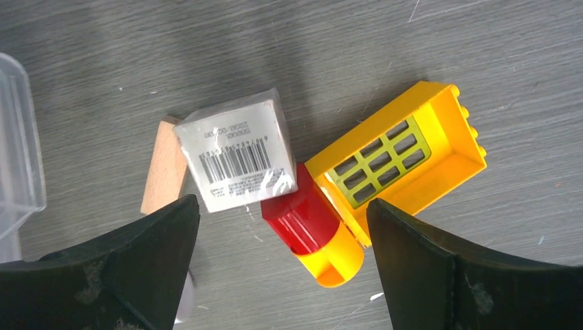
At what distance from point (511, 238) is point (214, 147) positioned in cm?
26.0

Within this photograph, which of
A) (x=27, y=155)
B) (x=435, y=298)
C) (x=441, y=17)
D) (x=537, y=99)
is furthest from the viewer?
(x=537, y=99)

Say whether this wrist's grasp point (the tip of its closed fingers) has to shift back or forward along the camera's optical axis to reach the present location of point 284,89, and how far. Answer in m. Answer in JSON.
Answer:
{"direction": "forward", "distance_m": 0.050}

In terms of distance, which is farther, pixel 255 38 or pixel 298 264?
pixel 298 264

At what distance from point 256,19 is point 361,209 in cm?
14.9

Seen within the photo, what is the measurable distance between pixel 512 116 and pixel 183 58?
0.23 meters

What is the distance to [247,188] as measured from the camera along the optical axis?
0.17 metres

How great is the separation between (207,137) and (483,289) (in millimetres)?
138

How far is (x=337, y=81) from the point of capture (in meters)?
0.20

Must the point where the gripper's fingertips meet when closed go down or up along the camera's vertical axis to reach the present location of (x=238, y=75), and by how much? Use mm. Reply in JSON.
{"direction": "up", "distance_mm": 79}

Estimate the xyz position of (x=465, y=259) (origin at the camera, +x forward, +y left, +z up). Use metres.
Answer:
(0.070, -0.042, -0.022)

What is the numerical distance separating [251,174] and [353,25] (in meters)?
0.11

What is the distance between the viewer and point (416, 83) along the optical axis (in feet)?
0.66

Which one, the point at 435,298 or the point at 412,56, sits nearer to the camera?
the point at 435,298

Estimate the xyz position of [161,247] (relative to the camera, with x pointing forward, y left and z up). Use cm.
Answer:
(10.5, 4.5, -2.8)

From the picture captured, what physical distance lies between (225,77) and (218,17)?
3.6cm

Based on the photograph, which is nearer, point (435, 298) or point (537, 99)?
point (435, 298)

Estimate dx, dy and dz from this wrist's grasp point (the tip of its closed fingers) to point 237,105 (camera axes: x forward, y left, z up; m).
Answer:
(0.021, 0.026, 0.054)

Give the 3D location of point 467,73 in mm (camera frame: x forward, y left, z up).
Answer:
(197, -120, 64)

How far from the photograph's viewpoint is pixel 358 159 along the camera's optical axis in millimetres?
213

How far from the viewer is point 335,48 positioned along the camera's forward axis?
190 millimetres

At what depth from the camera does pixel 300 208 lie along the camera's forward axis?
167 millimetres

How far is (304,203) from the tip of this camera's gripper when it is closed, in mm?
22

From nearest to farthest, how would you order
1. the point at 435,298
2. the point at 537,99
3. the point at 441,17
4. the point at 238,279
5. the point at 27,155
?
the point at 435,298 → the point at 27,155 → the point at 441,17 → the point at 537,99 → the point at 238,279

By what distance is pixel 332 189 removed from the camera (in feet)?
0.60

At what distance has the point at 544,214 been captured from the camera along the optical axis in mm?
244

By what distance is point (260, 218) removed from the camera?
0.24 m
